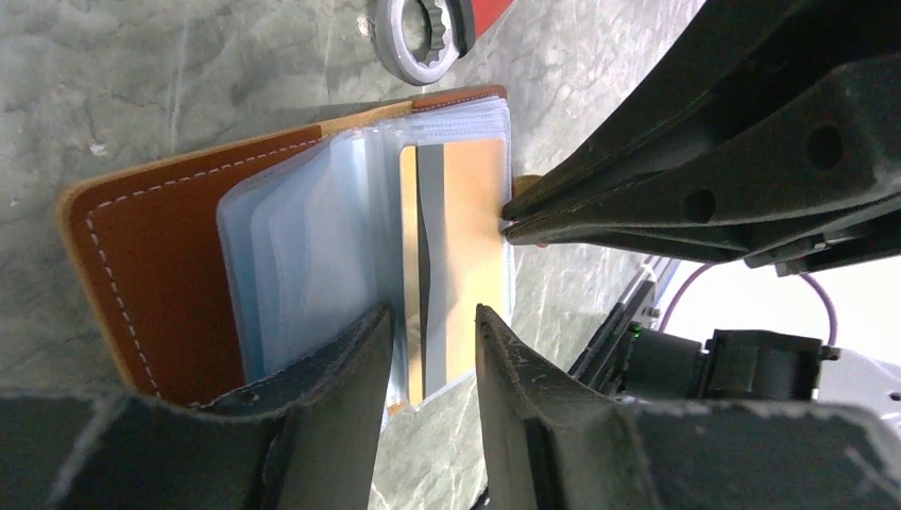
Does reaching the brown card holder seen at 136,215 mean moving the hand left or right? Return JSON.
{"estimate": "left"}

